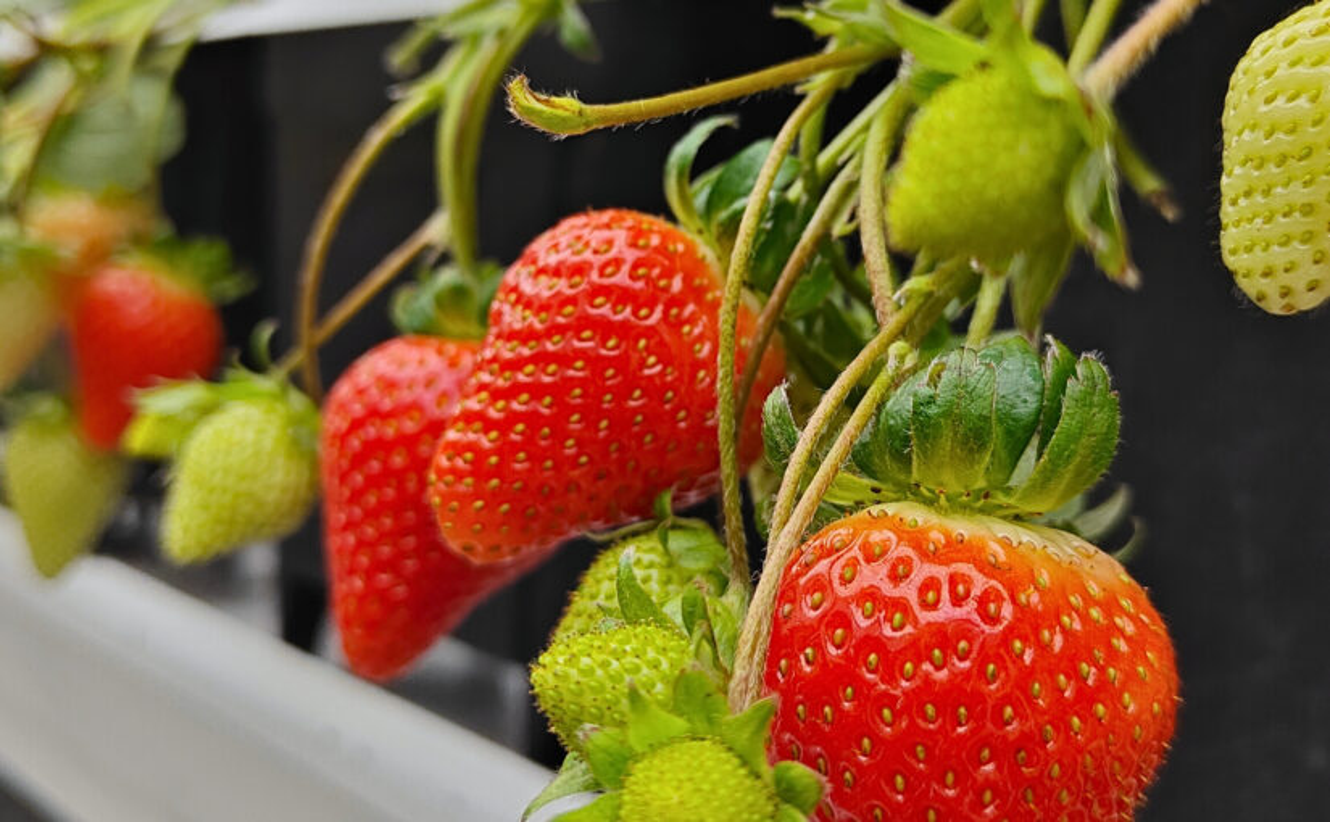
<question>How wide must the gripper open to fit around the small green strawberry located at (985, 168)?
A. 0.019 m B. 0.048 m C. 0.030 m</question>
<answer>A</answer>
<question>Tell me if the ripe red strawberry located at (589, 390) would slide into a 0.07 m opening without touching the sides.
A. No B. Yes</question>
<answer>B</answer>
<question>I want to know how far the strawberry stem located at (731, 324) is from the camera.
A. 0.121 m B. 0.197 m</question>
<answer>B</answer>
